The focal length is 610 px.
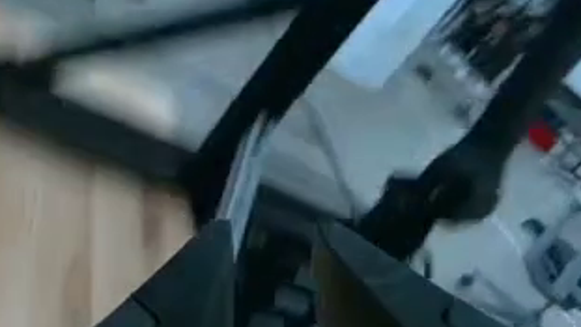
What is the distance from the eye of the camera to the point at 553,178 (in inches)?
143.20

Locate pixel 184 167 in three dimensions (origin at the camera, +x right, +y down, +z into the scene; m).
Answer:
(-0.094, 0.003, 0.525)

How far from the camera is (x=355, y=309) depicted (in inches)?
3.17

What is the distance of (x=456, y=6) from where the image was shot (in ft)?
12.042

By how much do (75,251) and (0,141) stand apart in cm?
9.9

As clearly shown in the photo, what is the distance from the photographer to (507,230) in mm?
3632

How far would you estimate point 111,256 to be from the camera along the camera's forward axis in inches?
15.69

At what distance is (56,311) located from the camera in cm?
34.0

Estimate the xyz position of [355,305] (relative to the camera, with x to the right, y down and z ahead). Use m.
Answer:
(0.008, 0.018, 0.080)

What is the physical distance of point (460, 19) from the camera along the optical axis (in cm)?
372.2

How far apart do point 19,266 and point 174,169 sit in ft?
0.621

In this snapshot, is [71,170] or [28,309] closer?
[28,309]

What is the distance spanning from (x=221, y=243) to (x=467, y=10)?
3.866 m

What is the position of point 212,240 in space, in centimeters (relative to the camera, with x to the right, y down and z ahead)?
(-1.3, 1.2, 9.7)

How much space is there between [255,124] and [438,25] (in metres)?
3.392

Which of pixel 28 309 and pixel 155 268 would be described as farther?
pixel 155 268

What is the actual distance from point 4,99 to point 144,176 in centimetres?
12.3

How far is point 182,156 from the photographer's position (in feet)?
1.739

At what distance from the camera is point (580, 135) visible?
3.621 m

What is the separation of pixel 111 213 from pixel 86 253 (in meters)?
0.047
